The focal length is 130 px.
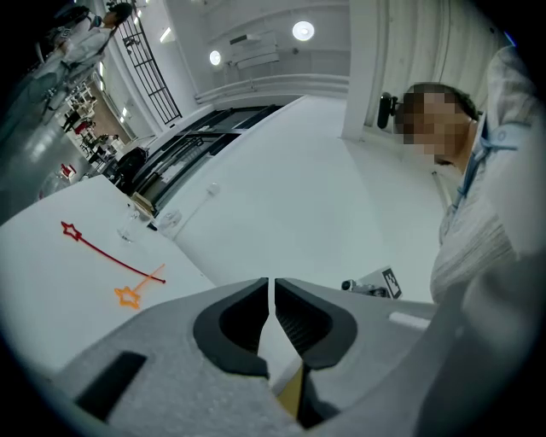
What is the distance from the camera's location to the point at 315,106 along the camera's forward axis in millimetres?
1851

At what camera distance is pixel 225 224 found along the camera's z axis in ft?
2.694

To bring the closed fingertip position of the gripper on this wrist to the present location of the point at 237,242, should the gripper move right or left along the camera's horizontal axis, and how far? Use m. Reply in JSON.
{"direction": "left", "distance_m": 0.218}

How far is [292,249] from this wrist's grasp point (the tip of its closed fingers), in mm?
580

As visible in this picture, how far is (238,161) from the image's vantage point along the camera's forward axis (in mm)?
1169

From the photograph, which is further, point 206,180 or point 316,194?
point 206,180

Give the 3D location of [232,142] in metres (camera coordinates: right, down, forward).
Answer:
(-0.483, -0.870, 1.372)

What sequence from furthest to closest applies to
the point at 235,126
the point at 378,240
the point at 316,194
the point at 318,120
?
1. the point at 235,126
2. the point at 318,120
3. the point at 316,194
4. the point at 378,240

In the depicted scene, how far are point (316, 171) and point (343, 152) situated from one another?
1.299 ft

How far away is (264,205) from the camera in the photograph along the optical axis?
33.52 inches

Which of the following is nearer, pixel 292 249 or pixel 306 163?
pixel 292 249

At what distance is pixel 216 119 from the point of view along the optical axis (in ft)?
10.726

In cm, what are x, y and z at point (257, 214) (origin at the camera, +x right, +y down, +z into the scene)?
(-10.3, -1.0, 82.0)

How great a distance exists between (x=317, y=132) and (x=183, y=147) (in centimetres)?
280.1

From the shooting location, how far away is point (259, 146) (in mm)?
1264

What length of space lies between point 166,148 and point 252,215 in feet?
13.002

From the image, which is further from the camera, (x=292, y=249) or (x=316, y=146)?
(x=316, y=146)

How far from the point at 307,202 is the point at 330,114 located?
5.783 ft

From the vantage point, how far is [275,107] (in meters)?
2.920

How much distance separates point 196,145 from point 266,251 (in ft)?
9.861

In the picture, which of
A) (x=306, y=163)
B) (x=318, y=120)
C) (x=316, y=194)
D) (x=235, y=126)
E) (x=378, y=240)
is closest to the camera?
(x=378, y=240)

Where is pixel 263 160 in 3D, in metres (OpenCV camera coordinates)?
(-0.091, -0.514, 1.119)

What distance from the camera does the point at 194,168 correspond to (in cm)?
193.0

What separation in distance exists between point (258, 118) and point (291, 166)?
2605 mm

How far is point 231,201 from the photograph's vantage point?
0.915 meters

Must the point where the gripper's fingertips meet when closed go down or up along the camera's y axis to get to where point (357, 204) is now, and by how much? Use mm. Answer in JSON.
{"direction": "up", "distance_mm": 129}

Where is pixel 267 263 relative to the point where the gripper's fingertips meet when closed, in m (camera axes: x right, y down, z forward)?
(-0.038, 0.193, 0.540)
